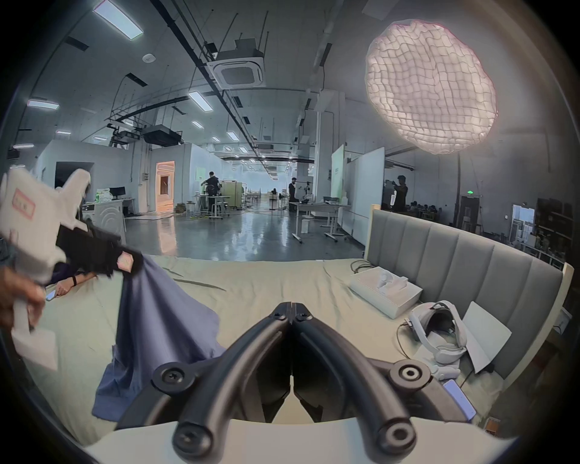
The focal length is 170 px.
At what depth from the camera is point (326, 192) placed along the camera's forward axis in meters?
5.862

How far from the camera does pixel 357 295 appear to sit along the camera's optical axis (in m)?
0.699

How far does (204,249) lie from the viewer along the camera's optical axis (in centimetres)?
262.1

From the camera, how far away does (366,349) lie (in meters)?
0.404

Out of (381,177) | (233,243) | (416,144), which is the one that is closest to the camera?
(416,144)

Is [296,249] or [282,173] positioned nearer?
[296,249]

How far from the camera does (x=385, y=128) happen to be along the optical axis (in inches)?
220.39

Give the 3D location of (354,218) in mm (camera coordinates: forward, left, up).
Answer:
(3545, -1391, 296)

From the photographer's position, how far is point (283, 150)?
6948 mm

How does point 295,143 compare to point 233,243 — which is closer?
point 233,243

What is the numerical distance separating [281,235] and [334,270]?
9.283 feet

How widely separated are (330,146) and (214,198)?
14.687 ft

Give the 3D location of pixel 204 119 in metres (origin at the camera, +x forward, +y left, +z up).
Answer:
(5.581, 3.530, 4.665)

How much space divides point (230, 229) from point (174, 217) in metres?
2.753

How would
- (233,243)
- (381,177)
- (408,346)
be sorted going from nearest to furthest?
(408,346) < (381,177) < (233,243)

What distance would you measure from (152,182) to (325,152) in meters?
7.303

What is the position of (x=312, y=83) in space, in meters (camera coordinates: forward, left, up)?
(4.186, -0.729, 4.843)

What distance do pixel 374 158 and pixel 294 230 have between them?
8.131 ft

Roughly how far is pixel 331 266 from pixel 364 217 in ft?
7.758

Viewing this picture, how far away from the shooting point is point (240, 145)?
688.0 cm

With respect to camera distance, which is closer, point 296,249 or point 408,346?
point 408,346

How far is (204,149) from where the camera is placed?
252.76 inches

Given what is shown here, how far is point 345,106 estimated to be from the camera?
5173 millimetres
